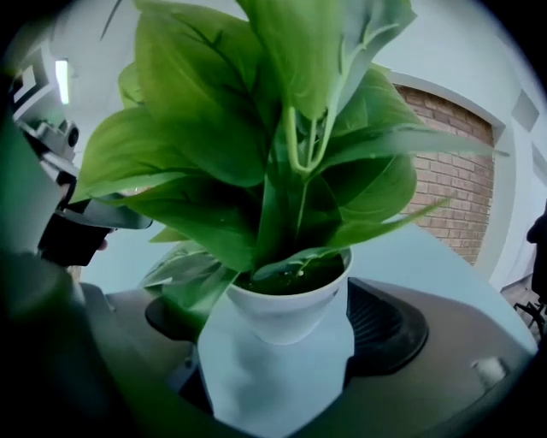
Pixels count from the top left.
Input: Which one is more in the foreground, pixel (353, 271) or pixel (328, 312)?
Output: Pixel (328, 312).
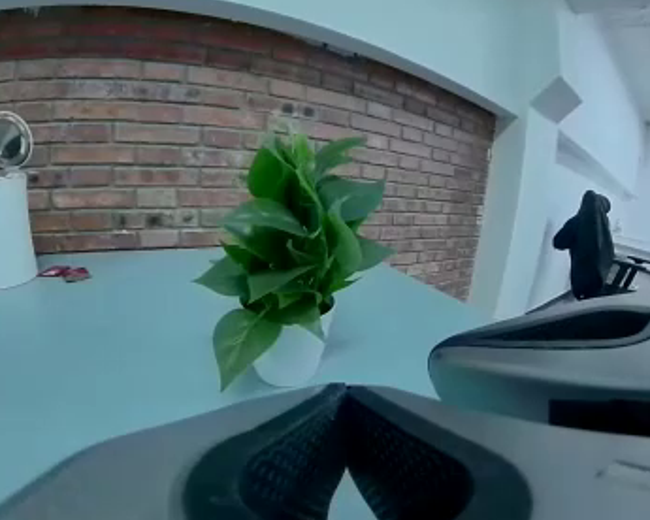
Input: Which one is more in the foreground, the plant at (291, 247) or pixel (475, 29)?
Output: The plant at (291, 247).
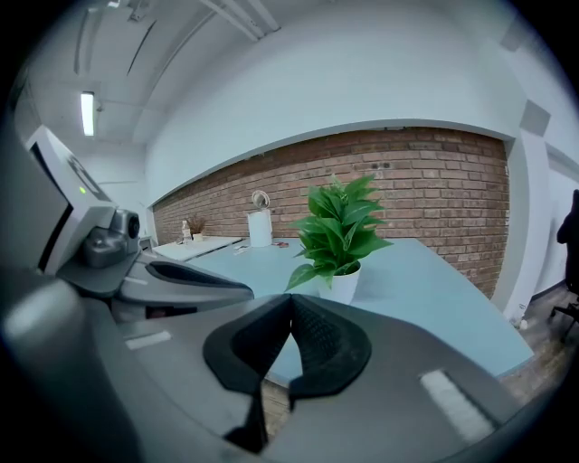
Input: Which one is more in the foreground, the plant at (340, 234) or pixel (258, 243)?
Output: The plant at (340, 234).
